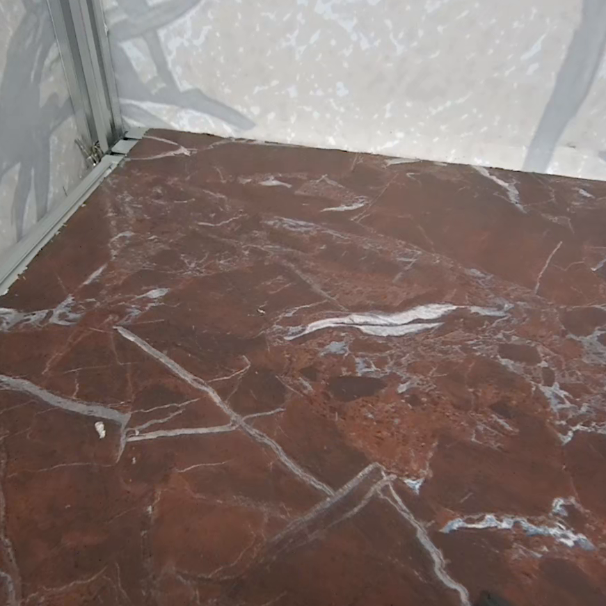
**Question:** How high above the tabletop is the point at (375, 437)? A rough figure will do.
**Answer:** Its height is 0.00 meters.

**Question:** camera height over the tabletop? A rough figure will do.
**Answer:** The camera is at 0.18 meters.

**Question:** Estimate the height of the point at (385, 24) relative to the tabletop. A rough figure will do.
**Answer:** Its height is 0.08 meters.

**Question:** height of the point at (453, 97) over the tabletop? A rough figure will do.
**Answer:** It's 0.03 meters up.

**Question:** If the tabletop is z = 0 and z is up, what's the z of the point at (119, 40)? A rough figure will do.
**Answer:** It's 0.05 meters up.

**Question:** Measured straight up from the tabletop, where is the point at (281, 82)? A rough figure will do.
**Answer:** Its height is 0.03 meters.

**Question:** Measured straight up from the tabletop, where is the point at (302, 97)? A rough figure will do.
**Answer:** Its height is 0.02 meters.

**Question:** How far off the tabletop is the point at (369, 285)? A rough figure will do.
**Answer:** Its height is 0.00 meters.

